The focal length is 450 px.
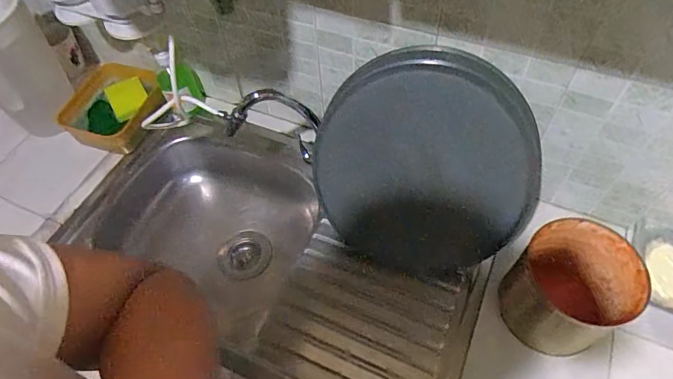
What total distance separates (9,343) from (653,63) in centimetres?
70.1

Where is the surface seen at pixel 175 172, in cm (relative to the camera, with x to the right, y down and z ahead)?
(-36.4, -3.9, 102.3)

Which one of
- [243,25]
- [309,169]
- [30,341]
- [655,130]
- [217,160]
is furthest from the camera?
[217,160]

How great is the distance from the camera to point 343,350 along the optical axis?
71.5 centimetres

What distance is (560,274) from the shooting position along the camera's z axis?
0.708 metres

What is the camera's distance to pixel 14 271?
277mm

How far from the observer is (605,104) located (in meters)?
0.635

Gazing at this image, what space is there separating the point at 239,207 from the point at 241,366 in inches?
16.19

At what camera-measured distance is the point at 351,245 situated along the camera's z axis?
0.803 metres

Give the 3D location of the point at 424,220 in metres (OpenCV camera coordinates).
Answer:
(0.151, 0.052, 0.770)

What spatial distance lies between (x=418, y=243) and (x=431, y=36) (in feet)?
1.119

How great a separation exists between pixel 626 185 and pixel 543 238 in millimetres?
176

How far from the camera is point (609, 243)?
2.149 feet

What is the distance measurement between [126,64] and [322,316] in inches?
29.14

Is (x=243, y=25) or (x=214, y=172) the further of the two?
(x=214, y=172)

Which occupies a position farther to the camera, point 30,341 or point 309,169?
point 309,169

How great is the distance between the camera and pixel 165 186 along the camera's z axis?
1038mm

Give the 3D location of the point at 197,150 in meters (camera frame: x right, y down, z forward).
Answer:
(-0.307, -0.087, 0.999)

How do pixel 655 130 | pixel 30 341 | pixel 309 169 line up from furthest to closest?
1. pixel 309 169
2. pixel 655 130
3. pixel 30 341

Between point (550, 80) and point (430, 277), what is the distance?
0.365 meters

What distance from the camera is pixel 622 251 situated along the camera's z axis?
0.647 meters

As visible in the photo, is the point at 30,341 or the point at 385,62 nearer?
the point at 30,341

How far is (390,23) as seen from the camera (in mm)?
652
